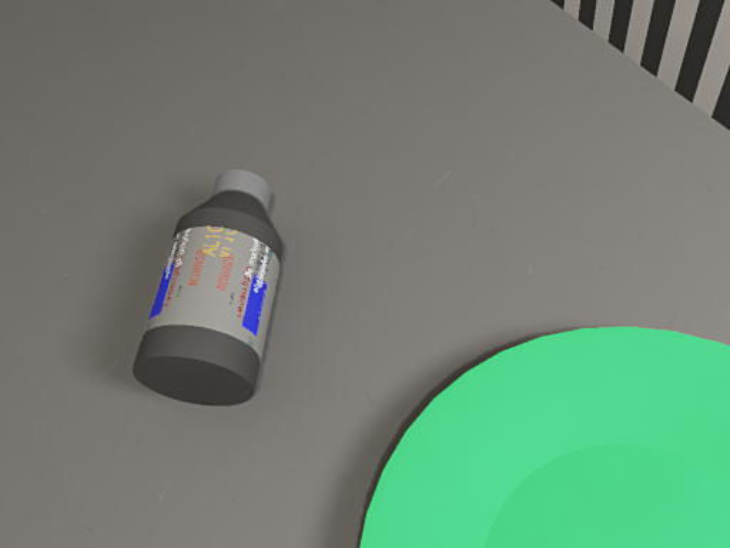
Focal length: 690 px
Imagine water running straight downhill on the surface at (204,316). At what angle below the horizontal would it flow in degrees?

21 deg

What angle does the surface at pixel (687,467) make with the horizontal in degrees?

1 deg

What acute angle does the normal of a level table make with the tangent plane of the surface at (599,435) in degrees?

69 deg

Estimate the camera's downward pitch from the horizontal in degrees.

56 deg

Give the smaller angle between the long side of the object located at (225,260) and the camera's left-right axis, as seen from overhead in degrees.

84 deg

